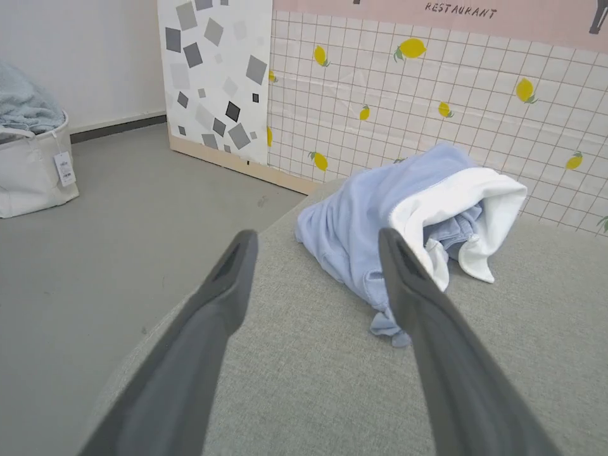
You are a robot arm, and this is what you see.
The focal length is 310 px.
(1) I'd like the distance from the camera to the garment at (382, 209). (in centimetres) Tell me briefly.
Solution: Roughly 28.0 centimetres.
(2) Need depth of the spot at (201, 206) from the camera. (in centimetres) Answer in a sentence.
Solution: The depth is 106.4 centimetres.
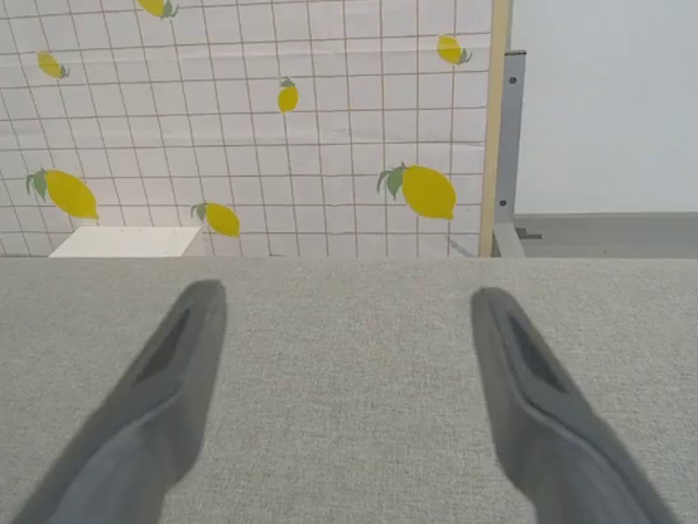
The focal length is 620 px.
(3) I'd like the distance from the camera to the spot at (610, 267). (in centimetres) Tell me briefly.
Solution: Roughly 42.5 centimetres.
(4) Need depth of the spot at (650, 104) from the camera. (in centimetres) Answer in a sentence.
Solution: The depth is 97.0 centimetres.
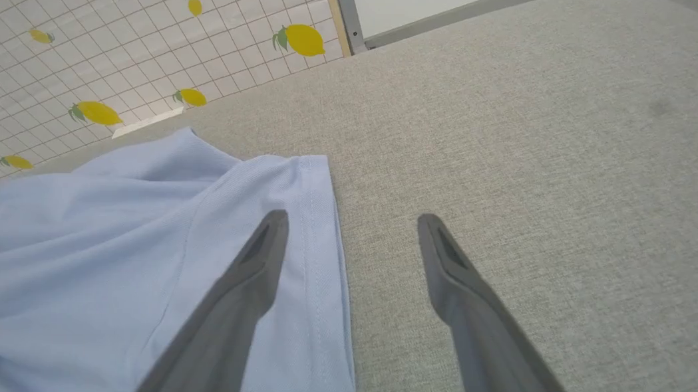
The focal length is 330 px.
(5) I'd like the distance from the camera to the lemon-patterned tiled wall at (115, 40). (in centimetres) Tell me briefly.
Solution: Roughly 67.8 centimetres.
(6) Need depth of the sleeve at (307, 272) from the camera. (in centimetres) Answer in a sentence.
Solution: The depth is 17.7 centimetres.
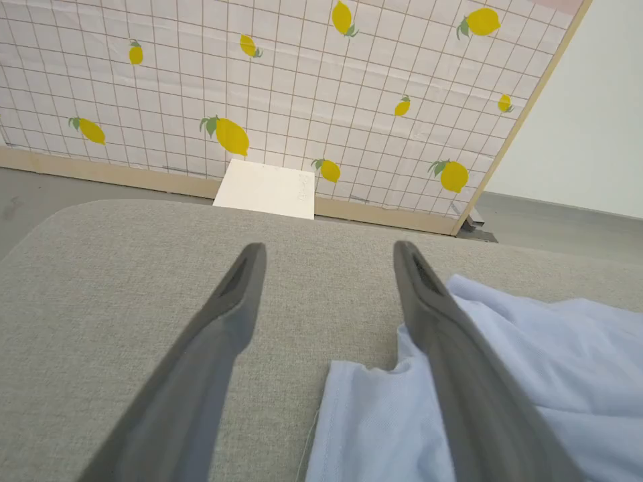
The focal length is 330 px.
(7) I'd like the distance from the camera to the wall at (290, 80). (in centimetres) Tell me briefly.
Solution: Roughly 67.1 centimetres.
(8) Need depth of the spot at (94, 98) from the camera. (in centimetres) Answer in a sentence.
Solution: The depth is 68.1 centimetres.
